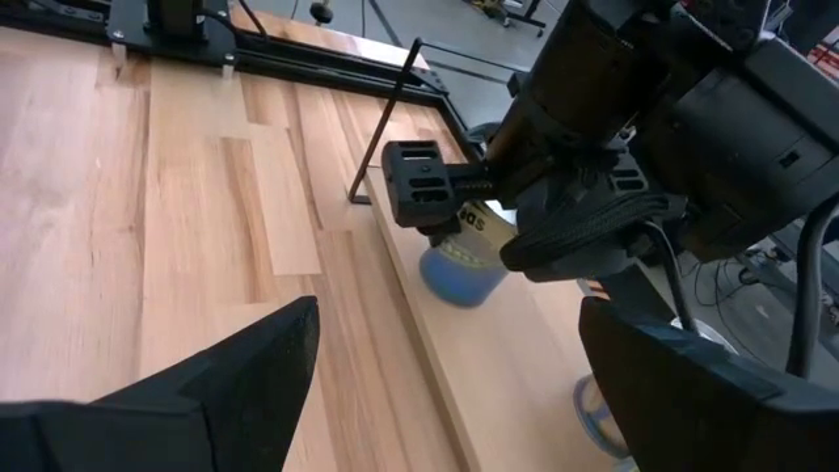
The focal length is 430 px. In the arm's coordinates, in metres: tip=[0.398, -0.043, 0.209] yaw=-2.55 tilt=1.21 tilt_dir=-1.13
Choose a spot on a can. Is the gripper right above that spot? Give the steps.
Can: at (462, 273)
Going straight down, the gripper lands: below the image
Gap right in the image ~ 0.082 m
Gap up in the image ~ 0.156 m
Image right, in the arm's axes = (cos(yaw), sin(yaw)) = (cos(-2.55), sin(-2.55)) = (-0.830, -0.558)
Image up, in the arm's axes = (-sin(yaw), cos(yaw)) = (0.558, -0.830)
Move = gap right * image right + gap up * image up = 0.082 * (-0.830, -0.558) + 0.156 * (0.558, -0.830) = (0.019, -0.175) m
Target = tip + move = (0.398, -0.043) + (0.019, -0.175) = (0.417, -0.218) m
Distance to move = sqrt(0.019**2 + (-0.175)**2) = 0.176 m
Lined up (within 0.02 m)? 0.176 >= 0.02, so no
